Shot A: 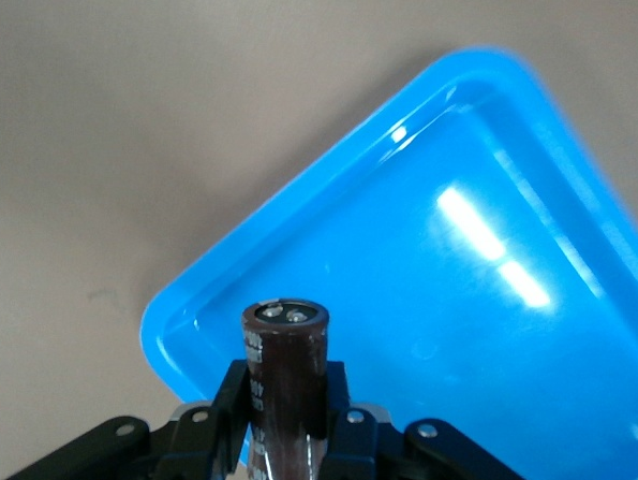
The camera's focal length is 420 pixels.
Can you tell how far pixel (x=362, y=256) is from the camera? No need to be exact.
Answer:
The camera depth at pixel (x=362, y=256) is 247 mm.
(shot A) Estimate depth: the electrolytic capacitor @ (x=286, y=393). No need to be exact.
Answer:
The estimated depth of the electrolytic capacitor @ (x=286, y=393) from the camera is 133 mm.
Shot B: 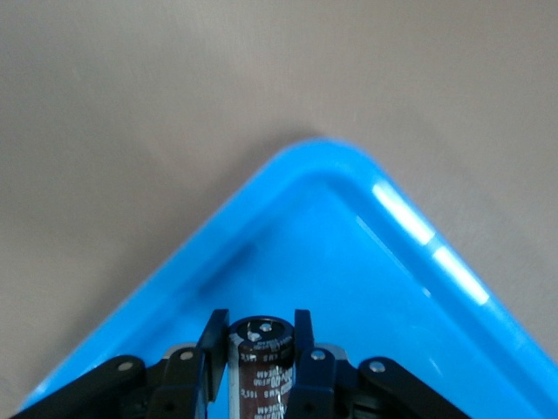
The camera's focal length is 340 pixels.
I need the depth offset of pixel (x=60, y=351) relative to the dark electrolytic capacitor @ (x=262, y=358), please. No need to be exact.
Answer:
Measured from the camera, pixel (x=60, y=351) sits behind the dark electrolytic capacitor @ (x=262, y=358) by 87 mm.
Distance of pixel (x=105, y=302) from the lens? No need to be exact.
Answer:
Pixel (x=105, y=302) is at a depth of 209 mm.
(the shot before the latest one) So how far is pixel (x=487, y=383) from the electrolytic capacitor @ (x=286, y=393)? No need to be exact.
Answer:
Taking depth into account, pixel (x=487, y=383) and the electrolytic capacitor @ (x=286, y=393) are 180 mm apart.
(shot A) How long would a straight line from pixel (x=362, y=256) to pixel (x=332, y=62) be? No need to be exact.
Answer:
Going straight from pixel (x=362, y=256) to pixel (x=332, y=62) covers 111 mm.
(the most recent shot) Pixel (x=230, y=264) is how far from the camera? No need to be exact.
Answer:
The z-distance from the camera to pixel (x=230, y=264) is 193 mm.
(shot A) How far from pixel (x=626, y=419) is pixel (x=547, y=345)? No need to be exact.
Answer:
The distance from pixel (x=547, y=345) to pixel (x=626, y=419) is 75 mm.
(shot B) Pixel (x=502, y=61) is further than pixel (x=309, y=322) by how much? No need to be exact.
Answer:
The distance from the camera to pixel (x=502, y=61) exceeds that to pixel (x=309, y=322) by 30 mm.
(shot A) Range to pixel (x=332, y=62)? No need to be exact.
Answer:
The camera depth at pixel (x=332, y=62) is 232 mm.
